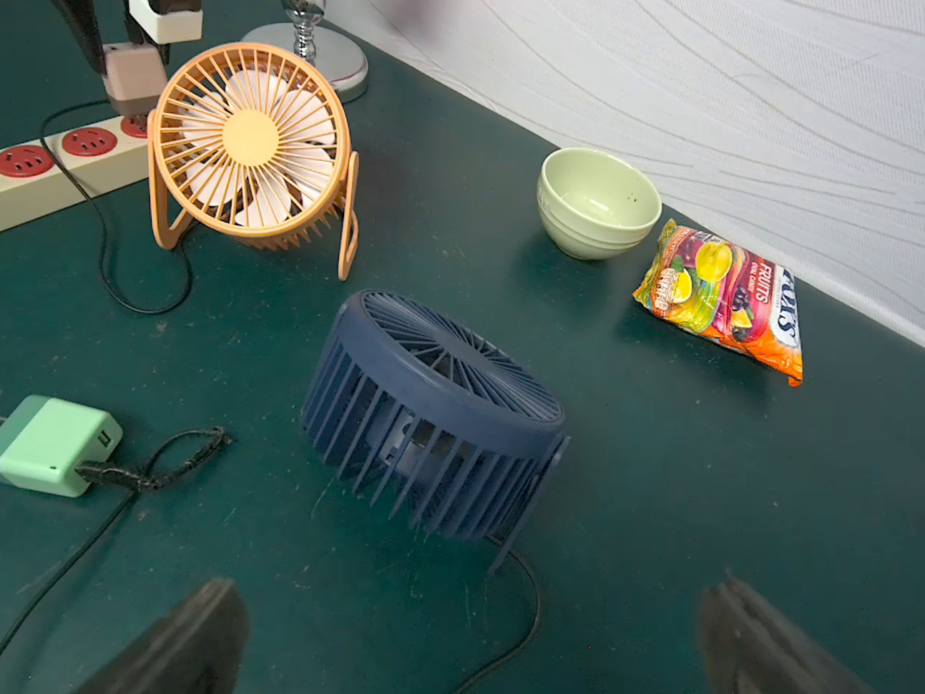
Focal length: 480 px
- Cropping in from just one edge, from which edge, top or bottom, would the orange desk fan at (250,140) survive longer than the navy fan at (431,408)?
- Bottom.
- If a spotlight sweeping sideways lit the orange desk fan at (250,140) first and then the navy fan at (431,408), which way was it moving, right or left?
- Right.
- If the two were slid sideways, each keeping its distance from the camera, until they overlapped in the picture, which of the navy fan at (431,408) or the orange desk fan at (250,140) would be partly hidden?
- The orange desk fan.
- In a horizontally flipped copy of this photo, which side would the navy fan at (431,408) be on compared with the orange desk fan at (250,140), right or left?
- Left.
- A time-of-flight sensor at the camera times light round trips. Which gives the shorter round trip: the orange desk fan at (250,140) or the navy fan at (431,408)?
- The navy fan.
